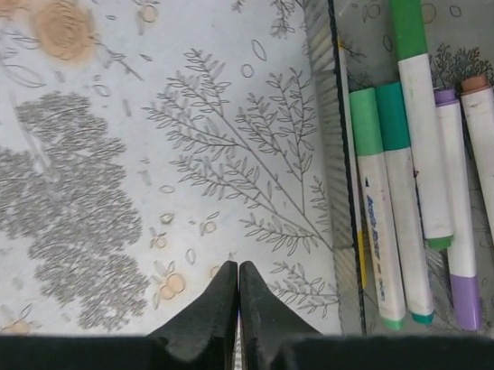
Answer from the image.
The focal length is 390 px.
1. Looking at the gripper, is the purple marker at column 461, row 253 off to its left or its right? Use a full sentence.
Aligning the TCP with the purple marker at column 461, row 253 requires a shift to the right.
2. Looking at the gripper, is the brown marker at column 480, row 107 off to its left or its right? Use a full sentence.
Aligning the TCP with the brown marker at column 480, row 107 requires a shift to the right.
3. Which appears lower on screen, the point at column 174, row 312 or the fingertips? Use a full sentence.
The point at column 174, row 312 is lower in the frame.
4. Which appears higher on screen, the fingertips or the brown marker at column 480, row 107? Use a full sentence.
In the frame, the brown marker at column 480, row 107 appears higher than the fingertips.
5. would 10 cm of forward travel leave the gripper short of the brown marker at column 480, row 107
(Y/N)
N
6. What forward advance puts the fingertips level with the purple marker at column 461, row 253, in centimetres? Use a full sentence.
The forward offset of the purple marker at column 461, row 253 from the gripper's fingertips along the approach axis is 3.0 cm.
